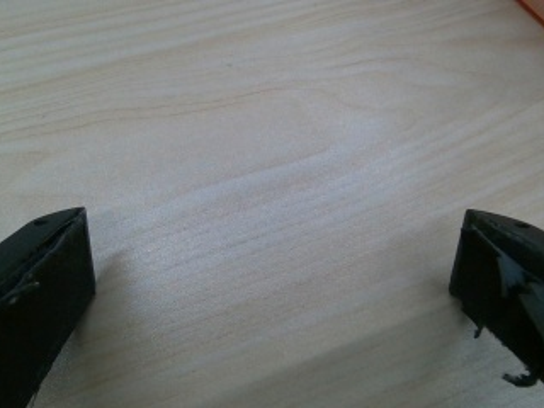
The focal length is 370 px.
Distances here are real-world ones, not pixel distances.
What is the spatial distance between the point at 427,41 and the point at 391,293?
0.122m

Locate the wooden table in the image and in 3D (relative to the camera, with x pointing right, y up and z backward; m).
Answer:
[218, 128], at (-0.022, 0.030, -0.146)

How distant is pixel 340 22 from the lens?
17.8 cm

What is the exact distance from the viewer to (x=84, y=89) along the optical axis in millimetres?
148

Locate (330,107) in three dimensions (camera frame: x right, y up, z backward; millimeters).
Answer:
(24, 40, -156)

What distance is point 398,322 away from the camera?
121 mm

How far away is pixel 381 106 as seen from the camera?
15.9cm

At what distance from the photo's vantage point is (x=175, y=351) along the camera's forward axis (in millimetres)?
110

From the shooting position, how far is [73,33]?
0.161 meters

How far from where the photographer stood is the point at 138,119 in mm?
144

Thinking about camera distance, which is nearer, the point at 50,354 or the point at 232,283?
the point at 50,354

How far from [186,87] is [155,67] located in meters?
0.018

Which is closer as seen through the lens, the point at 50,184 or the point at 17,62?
the point at 50,184

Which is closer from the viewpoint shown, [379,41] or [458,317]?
[458,317]

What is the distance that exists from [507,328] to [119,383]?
0.101 meters

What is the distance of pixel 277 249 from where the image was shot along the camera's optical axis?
0.127 metres

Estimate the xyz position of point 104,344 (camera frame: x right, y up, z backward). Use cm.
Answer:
(-5.1, -4.3, -10.9)

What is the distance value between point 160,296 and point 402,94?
0.419 feet
